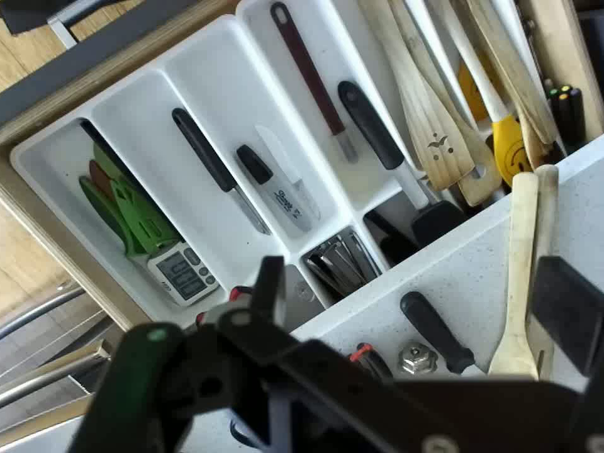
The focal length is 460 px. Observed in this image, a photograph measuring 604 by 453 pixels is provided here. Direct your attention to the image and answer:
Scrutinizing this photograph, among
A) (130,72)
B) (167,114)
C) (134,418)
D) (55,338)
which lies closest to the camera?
(134,418)

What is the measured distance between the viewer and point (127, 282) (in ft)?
1.870

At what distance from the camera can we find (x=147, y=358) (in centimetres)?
10.2

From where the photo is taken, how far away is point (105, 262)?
549 millimetres

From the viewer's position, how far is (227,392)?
116 mm

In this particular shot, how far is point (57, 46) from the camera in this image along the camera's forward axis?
1.184 metres

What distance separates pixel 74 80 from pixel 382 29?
33.3 cm

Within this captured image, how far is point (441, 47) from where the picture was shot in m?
0.534

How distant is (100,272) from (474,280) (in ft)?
1.391

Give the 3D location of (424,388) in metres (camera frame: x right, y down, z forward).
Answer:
(0.025, 0.034, 0.094)

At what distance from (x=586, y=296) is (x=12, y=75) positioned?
1.394 m

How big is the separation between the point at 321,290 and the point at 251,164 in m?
0.192

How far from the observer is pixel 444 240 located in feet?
1.677

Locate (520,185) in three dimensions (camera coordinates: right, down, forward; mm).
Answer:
(218, -41, 454)

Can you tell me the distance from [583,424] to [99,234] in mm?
566

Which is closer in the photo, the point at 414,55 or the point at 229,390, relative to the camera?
the point at 229,390

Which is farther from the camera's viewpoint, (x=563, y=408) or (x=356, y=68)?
(x=356, y=68)

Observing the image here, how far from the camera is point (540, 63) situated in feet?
1.888

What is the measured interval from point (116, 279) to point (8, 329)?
0.503 metres

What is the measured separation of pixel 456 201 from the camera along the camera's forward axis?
60.9cm

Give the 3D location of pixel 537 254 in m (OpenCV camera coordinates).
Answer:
(0.248, 0.029, 0.476)

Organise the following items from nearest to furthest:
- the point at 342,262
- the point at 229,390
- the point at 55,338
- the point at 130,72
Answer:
the point at 229,390, the point at 130,72, the point at 342,262, the point at 55,338
